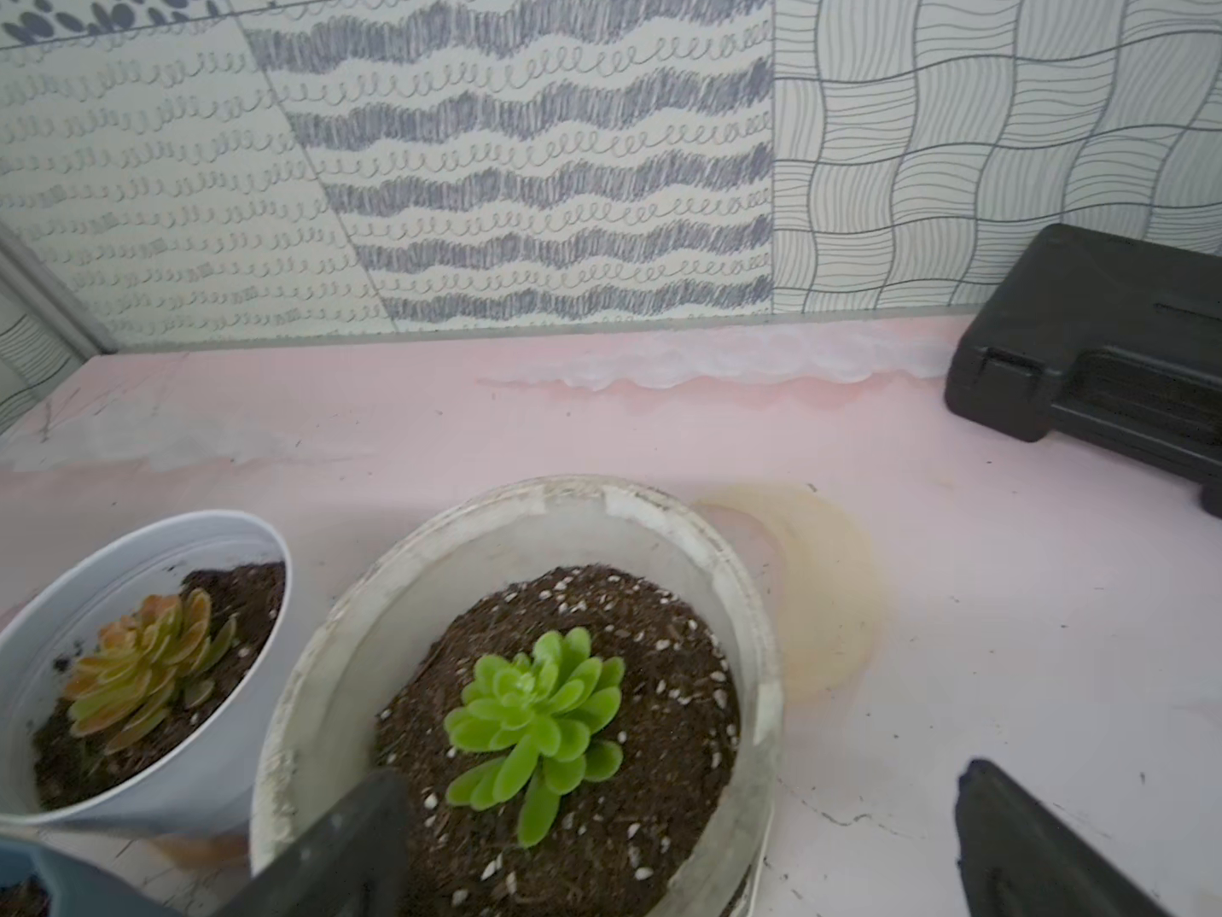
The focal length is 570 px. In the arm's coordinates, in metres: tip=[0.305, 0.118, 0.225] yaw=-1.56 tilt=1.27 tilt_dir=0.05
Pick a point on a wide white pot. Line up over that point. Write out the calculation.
Wide white pot: at (738, 642)
Where the gripper would land: (709, 897)
Gap right in the image ~ 0.012 m
Gap up in the image ~ 0.069 m
Image right, in the arm's axes = (cos(yaw), sin(yaw)) = (cos(-1.56), sin(-1.56)) = (0.011, -1.000)
Image up, in the arm's axes = (-sin(yaw), cos(yaw)) = (1.000, 0.011)
Move = gap right * image right + gap up * image up = 0.012 * (0.011, -1.000) + 0.069 * (1.000, 0.011) = (0.069, -0.011) m
Target = tip + move = (0.305, 0.118) + (0.069, -0.011) = (0.374, 0.107) m
Distance to move = sqrt(0.069**2 + (-0.011)**2) = 0.070 m
Lined up before moving (within 0.02 m)? 0.070 >= 0.02, so no
